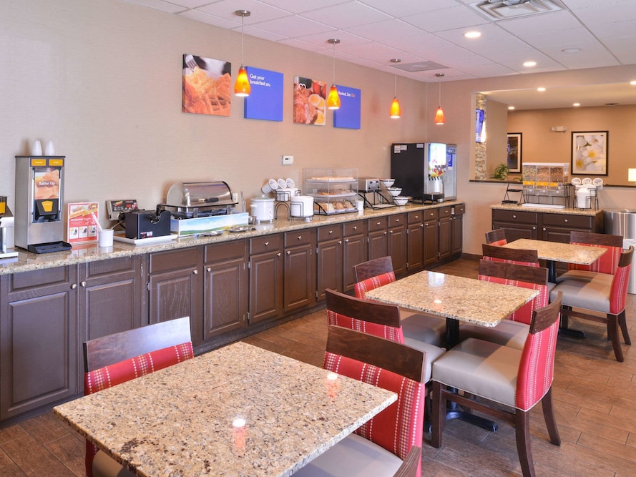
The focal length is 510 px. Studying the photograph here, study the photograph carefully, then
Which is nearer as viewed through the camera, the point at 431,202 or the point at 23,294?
the point at 23,294

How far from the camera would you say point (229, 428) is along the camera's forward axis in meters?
1.46

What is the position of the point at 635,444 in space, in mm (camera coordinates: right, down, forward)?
(1741, 1129, 2807)

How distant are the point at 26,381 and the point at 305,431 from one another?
7.59 ft

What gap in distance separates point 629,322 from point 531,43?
2.96 meters

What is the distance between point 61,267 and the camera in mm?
3116

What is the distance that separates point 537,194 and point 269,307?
14.2 ft

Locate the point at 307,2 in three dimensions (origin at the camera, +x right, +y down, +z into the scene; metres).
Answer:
(-0.08, -1.82, 3.98)

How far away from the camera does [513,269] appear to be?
3392 mm

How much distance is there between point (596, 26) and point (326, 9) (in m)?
2.51

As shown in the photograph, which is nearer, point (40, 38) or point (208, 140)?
point (40, 38)

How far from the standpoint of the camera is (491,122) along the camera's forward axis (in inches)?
362

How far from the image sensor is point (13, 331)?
9.60 feet

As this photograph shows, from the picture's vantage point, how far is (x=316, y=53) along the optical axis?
229 inches

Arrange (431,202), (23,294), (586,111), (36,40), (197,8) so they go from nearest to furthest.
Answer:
(23,294), (36,40), (197,8), (431,202), (586,111)

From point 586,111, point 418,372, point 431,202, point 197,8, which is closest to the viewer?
point 418,372

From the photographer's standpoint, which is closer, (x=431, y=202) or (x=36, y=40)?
(x=36, y=40)

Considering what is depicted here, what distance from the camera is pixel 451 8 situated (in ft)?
13.6

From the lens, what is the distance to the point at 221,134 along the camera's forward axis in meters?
4.84

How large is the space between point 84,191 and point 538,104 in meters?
9.57

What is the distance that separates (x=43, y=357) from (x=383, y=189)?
189 inches

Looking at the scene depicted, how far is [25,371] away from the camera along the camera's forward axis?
300 centimetres

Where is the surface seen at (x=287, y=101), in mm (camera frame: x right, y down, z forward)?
(-323, -1471, 5542)
